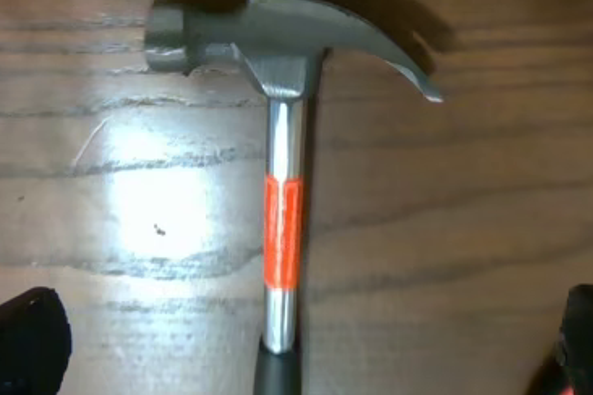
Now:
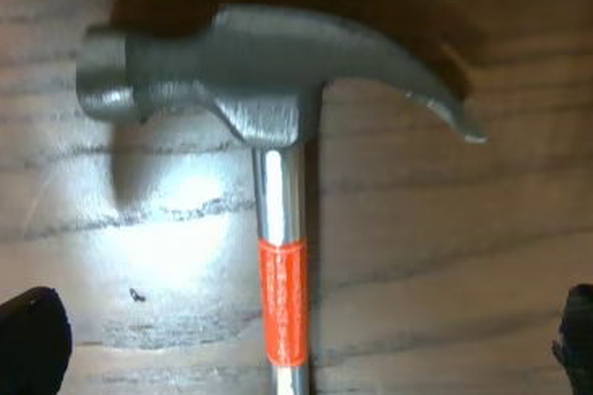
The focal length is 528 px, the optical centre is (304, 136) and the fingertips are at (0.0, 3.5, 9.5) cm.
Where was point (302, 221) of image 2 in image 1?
[301, 163]
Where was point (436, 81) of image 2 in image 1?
[408, 58]
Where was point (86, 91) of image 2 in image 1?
[150, 46]
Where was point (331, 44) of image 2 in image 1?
[332, 23]
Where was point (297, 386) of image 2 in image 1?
[286, 309]
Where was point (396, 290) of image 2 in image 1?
[372, 234]
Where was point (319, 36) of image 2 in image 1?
[324, 17]
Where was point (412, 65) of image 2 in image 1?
[390, 43]
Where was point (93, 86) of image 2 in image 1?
[155, 42]
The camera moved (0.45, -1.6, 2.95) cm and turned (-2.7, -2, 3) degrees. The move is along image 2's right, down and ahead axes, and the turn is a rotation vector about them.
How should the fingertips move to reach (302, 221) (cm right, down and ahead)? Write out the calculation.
Same point in image 1: (301, 163)
Lens distortion: small
With the camera's turn undone = (301, 163) rotated by (2.7, 2, -3) degrees = (320, 138)
Shift in y = 138 - 221 = -83 px
Pixels from centre = 138 - 136 = 2 px
Depth = (focal length * move down - pixels from centre * move ahead) / shift = (528 * (-1.6) - 2 * 2.95) / (-83) = (-844.8 - 5.9) / (-83) = -850.7 / (-83) = 10.2 cm
Right of the camera = (x - centre x) * depth / focal length = (302 - 304) * 10.2 / 528 = 0.0 cm
Down from the camera = (y - centre y) * depth / focal length = (221 - 136) * 10.2 / 528 = 1.6 cm
From the fingertips = (right, down, depth) - fingertips = (0.0, 1.6, 10.2) - (0.0, 3.5, 9.5) = (0.0, -1.9, 0.7) cm
Between the fingers? no
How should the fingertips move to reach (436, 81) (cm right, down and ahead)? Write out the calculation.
Same point in image 1: (408, 58)
Lens distortion: small
With the camera's turn undone = (408, 58) rotated by (2.7, 2, -3) degrees = (423, 26)
Shift in y = 26 - 81 = -55 px
Pixels from centre = 26 - 136 = -110 px
Depth = (focal length * move down - pixels from centre * move ahead) / shift = (528 * (-1.6) - (-110) * 2.95) / (-55) = (-844.8 - (-324.5)) / (-55) = -520.3 / (-55) = 9.5 cm
Right of the camera = (x - centre x) * depth / focal length = (436 - 304) * 9.5 / 528 = 2.4 cm
Down from the camera = (y - centre y) * depth / focal length = (81 - 136) * 9.5 / 528 = -1.0 cm
From the fingertips = (right, down, depth) - fingertips = (2.4, -1.0, 9.5) - (0.0, 3.5, 9.5) = (2.4, -4.5, 0.0) cm
Between the fingers? no
